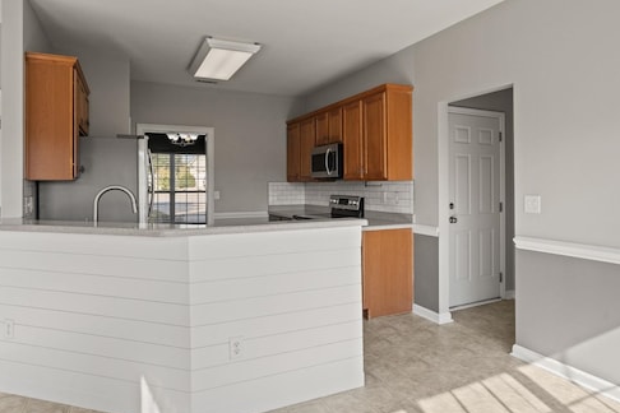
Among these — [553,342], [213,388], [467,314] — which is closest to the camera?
[213,388]

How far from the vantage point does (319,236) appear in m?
2.67

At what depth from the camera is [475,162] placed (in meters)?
4.51

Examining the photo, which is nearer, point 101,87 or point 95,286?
point 95,286

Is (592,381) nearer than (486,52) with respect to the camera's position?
Yes

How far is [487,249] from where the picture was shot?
183 inches

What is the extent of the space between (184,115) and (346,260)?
4.11m

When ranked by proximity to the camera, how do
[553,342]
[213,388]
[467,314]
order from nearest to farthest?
[213,388]
[553,342]
[467,314]

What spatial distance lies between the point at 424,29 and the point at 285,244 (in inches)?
97.4

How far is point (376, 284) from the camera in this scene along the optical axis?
4293mm

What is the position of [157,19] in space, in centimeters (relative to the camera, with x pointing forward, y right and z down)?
(366, -125, -155)

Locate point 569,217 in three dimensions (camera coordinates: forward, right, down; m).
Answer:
(2.77, 1.68, 0.07)

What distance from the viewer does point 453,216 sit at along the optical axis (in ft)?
14.4

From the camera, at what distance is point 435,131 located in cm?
400

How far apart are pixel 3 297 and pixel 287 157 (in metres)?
4.32

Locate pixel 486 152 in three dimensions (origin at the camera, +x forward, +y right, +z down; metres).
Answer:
(4.58, 1.88, -0.58)

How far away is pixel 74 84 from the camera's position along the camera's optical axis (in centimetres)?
342

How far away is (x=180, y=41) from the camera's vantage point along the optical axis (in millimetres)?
4212

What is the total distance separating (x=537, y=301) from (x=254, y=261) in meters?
2.01

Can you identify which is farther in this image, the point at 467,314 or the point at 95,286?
the point at 467,314

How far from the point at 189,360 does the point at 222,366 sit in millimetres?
182

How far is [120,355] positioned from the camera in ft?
8.36

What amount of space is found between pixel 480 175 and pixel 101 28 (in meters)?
3.86
